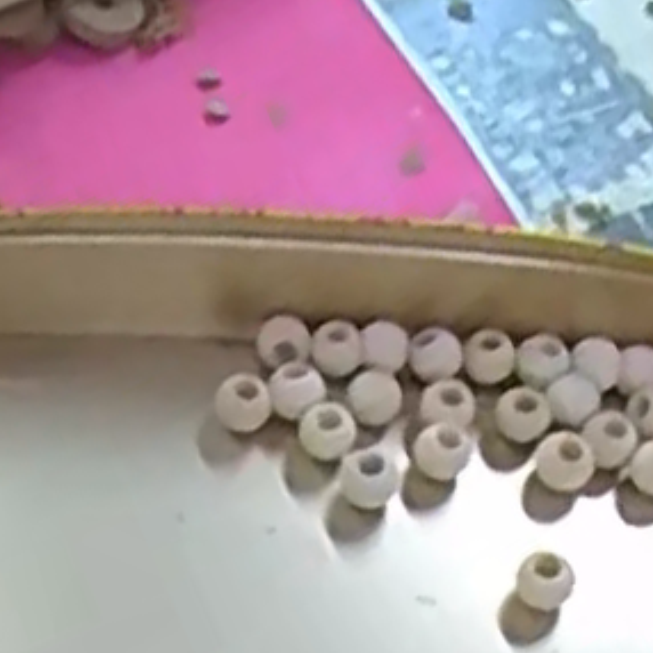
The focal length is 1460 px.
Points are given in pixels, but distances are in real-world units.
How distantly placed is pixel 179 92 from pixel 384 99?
8.5 centimetres

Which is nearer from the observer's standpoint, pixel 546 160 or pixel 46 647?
pixel 46 647

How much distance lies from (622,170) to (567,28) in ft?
0.266

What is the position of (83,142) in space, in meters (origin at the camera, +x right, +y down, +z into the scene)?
(-0.098, -0.074, 0.598)

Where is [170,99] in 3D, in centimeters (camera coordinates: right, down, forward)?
(-6.5, -9.3, 61.3)

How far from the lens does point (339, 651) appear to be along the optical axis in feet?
1.529

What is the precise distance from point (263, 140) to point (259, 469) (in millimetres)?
159

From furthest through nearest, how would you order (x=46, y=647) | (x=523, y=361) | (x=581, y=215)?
(x=581, y=215)
(x=523, y=361)
(x=46, y=647)

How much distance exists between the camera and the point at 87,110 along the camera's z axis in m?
0.605

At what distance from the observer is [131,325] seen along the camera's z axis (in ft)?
1.717

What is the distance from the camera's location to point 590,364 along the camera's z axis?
52.1 centimetres

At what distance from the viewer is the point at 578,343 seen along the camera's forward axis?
0.522 m

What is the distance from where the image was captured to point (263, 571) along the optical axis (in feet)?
1.572

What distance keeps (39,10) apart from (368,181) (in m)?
0.154

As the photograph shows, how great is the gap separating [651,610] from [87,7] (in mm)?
337

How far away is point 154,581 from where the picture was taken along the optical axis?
0.475 meters

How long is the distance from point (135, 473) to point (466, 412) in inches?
4.56

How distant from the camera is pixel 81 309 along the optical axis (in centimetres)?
51.7

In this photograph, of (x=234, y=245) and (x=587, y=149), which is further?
(x=587, y=149)

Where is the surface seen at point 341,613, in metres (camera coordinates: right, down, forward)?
(0.005, 0.094, 0.473)

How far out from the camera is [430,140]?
59.9cm

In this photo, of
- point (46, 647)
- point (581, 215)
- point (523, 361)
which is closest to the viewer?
point (46, 647)

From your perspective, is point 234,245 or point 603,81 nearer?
point 234,245
